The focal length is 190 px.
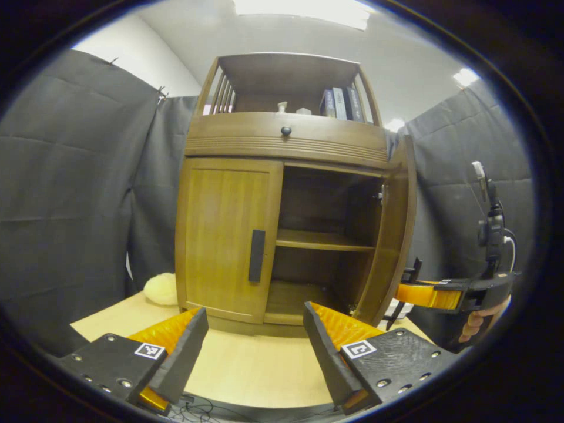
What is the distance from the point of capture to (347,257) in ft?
2.222

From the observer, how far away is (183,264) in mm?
455

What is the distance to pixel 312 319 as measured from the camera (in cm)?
12.0

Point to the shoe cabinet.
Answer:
(283,193)

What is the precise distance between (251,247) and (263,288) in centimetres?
13.9

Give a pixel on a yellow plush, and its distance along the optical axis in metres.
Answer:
(163, 289), 0.555 metres

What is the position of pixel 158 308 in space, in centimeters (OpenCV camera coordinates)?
(-48.3, 45.2, 54.2)

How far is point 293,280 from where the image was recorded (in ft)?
2.725

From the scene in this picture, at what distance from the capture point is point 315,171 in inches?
20.77

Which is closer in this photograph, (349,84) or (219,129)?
(219,129)

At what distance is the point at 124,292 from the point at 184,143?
3.801 feet

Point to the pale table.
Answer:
[255,371]

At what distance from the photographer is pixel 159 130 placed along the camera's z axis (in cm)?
99.2

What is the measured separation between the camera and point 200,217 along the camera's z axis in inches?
17.85

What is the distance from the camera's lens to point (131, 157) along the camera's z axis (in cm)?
84.2

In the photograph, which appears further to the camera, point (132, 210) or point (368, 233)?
point (132, 210)

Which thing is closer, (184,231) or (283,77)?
(184,231)

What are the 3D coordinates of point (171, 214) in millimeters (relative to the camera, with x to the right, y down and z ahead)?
(-657, 21, 980)

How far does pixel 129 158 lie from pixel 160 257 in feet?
2.430

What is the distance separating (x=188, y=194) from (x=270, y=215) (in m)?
0.228
